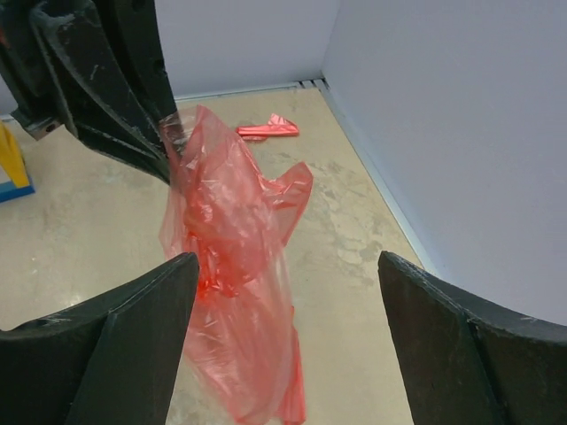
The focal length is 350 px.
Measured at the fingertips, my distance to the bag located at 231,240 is 4.9 centimetres.
